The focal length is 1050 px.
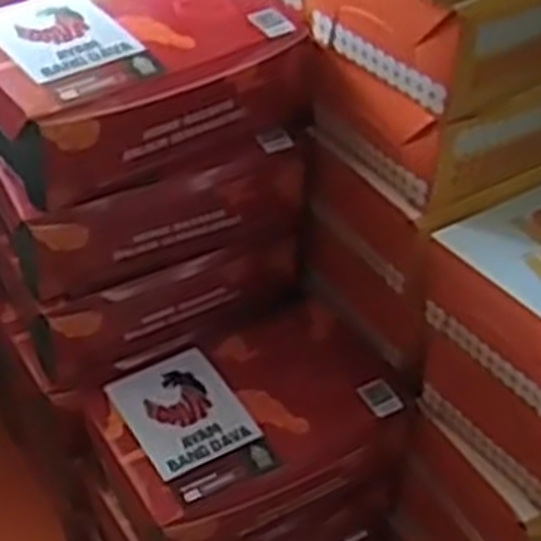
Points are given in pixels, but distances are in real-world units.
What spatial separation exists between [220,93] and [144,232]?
91mm

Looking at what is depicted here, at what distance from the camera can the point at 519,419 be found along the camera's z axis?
0.562m

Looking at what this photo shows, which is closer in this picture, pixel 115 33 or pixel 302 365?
pixel 115 33

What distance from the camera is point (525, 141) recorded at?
58.0cm

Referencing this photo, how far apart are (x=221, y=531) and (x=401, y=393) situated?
0.142m

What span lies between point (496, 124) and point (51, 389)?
310 mm

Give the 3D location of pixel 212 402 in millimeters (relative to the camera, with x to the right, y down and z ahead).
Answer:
(-35, 80, 632)

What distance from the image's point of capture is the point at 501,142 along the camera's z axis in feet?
1.874

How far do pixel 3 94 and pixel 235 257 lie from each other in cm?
17.6

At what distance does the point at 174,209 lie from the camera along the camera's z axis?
23.88 inches

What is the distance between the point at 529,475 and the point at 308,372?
158mm

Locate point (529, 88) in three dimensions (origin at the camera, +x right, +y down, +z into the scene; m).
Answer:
(0.135, -0.094, 0.552)

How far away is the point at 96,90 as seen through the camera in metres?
0.542

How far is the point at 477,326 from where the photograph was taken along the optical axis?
0.556m

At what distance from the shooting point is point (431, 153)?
0.553m

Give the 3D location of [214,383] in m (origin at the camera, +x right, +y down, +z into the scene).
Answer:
(-0.034, 0.069, 0.643)

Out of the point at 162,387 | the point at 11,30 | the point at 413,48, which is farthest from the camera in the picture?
the point at 162,387

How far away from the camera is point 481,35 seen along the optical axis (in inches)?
20.04

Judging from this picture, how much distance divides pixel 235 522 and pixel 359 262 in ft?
0.567

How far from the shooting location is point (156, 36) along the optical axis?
580 mm

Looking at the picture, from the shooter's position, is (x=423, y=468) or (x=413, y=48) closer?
(x=413, y=48)

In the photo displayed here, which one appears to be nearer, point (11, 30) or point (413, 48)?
point (413, 48)

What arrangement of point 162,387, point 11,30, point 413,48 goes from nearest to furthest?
point 413,48, point 11,30, point 162,387
